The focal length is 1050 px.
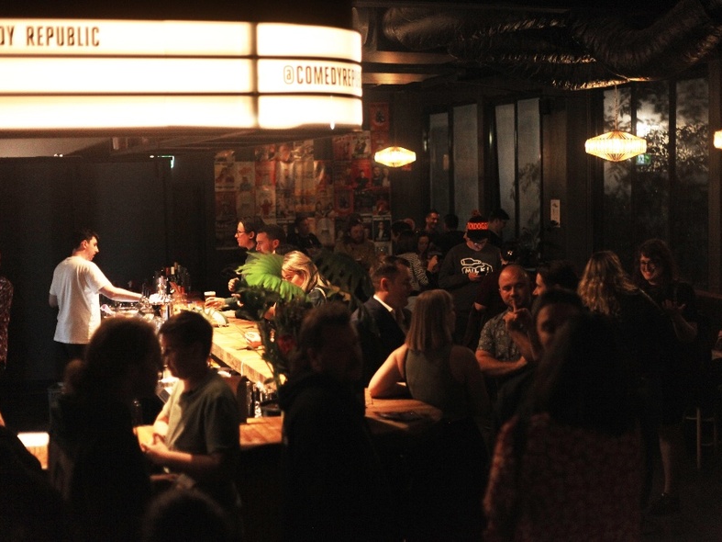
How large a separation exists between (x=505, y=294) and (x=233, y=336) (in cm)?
225

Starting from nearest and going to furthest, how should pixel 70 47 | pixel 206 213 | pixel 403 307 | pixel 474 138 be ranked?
1. pixel 70 47
2. pixel 403 307
3. pixel 206 213
4. pixel 474 138

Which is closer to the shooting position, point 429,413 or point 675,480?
point 429,413

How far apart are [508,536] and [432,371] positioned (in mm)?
1765

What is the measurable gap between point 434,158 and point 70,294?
9.80m

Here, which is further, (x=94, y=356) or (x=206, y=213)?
(x=206, y=213)

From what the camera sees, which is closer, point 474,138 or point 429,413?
point 429,413

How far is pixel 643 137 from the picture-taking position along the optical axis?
466 inches

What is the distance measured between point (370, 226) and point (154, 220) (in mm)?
7204

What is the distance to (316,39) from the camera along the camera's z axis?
10.5ft

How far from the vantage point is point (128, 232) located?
9846 mm

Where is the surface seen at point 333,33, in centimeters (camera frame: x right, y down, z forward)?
(-8, -73, 322)

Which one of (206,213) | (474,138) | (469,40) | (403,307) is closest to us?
(403,307)

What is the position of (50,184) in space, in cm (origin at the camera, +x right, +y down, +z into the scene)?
(-274, -77, 935)

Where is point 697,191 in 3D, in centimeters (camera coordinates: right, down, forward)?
(351, -83, 1093)

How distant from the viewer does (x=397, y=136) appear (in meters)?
17.0

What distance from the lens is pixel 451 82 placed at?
1418 centimetres

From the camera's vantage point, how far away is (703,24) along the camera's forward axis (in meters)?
5.92

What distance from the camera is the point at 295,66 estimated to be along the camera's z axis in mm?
3170

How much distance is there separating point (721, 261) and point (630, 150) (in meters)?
1.42

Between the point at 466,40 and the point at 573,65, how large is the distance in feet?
5.21

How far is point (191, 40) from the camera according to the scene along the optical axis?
3.03m

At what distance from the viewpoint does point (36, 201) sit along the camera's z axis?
9308 mm
